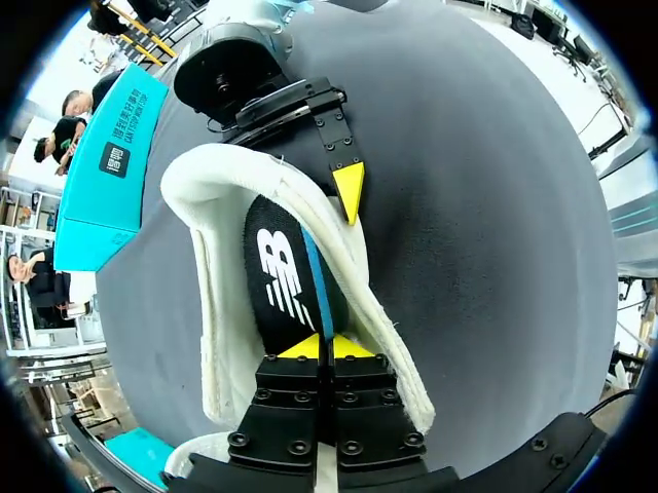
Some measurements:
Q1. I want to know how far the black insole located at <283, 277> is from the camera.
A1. approx. 0.120 m

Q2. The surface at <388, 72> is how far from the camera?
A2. approx. 0.169 m

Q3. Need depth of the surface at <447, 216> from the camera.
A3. approx. 0.147 m

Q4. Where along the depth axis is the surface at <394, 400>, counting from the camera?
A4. approx. 0.061 m

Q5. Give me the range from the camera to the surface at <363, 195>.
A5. approx. 0.164 m

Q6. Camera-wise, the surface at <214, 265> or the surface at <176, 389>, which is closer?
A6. the surface at <214, 265>

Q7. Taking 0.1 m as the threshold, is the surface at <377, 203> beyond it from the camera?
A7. yes

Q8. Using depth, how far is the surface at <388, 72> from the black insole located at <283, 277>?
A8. approx. 0.233 m

